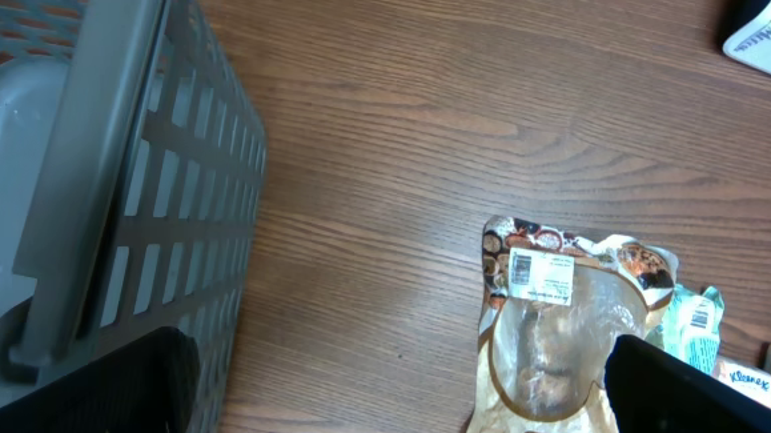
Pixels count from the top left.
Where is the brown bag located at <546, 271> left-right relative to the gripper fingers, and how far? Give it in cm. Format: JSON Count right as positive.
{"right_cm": 11.6}
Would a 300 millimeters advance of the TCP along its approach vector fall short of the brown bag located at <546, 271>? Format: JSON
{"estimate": false}
